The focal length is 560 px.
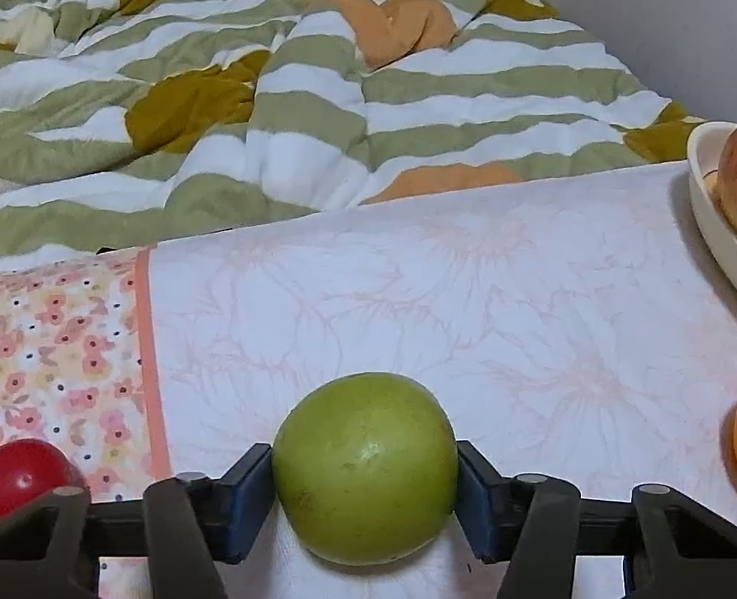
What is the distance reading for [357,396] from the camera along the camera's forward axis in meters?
0.134

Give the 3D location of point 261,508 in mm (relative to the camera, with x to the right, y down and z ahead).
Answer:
(-25, 49, 124)

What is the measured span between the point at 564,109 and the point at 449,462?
0.674 meters

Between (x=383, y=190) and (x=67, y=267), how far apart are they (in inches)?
14.25

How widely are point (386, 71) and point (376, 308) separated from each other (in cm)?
59.4

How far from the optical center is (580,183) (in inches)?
11.88

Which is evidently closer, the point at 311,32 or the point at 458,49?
the point at 311,32

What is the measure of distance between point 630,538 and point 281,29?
758mm

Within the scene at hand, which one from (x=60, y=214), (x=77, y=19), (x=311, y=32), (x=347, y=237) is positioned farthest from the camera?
(x=77, y=19)

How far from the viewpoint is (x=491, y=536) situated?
103mm

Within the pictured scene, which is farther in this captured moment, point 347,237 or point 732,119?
point 732,119

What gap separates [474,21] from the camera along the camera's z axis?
844 mm

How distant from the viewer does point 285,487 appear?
131 mm

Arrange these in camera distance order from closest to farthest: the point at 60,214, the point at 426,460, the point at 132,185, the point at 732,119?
the point at 426,460, the point at 60,214, the point at 132,185, the point at 732,119

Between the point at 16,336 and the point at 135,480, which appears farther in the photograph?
the point at 16,336

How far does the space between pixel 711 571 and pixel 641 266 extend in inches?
8.41

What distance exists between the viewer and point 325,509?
124 millimetres

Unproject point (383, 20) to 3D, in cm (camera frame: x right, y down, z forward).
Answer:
(2.1, -40.5, 74.5)

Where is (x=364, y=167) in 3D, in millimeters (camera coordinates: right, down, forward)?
(-4, -135, 561)

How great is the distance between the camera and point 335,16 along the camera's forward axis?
0.686 meters

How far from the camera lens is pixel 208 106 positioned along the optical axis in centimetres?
56.9

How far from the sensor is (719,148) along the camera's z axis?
0.985 feet

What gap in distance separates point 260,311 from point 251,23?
2.256 ft
